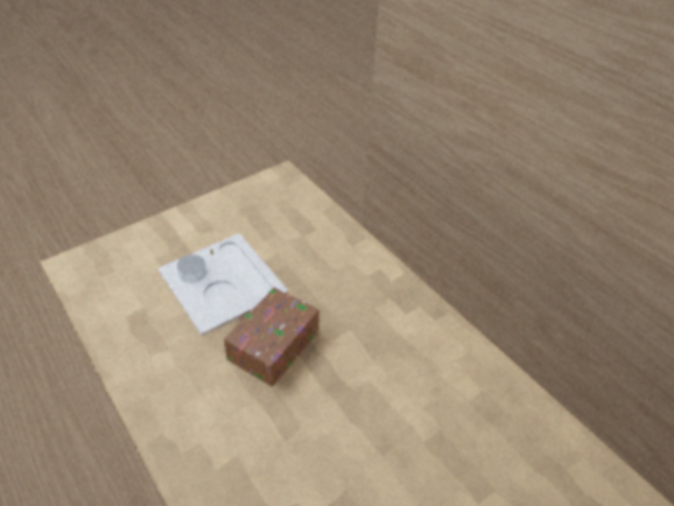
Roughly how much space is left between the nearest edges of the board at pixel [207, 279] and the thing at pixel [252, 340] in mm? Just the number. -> 12
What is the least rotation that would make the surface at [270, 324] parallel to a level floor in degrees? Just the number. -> 0
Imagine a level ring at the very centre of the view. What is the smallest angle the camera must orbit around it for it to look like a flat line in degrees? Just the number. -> 45
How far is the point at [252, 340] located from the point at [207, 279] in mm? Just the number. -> 188
